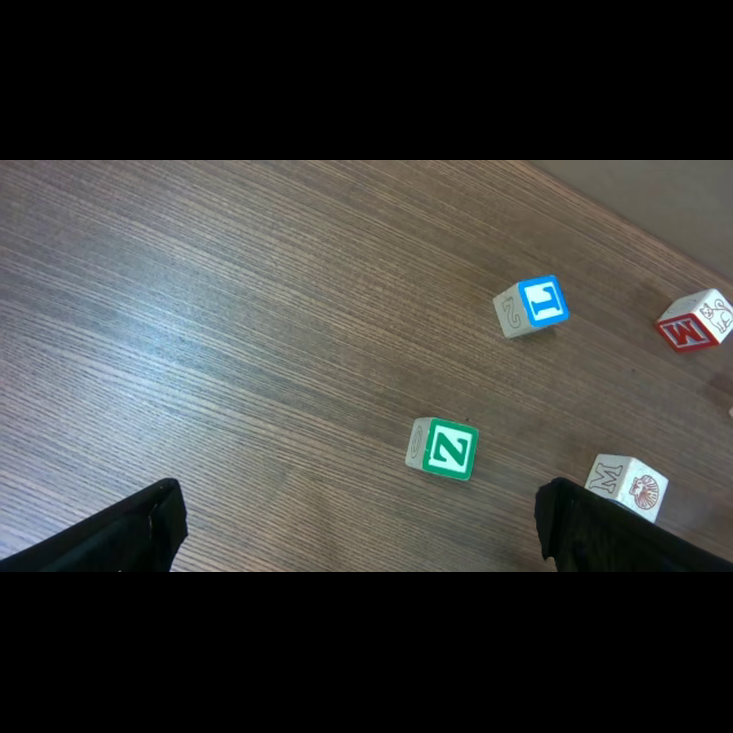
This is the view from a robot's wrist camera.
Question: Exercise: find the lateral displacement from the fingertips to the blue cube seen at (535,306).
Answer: 10.8 cm to the right

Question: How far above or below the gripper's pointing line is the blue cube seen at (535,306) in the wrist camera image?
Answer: 0.3 cm up

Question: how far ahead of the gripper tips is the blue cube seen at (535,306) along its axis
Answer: 16.0 cm

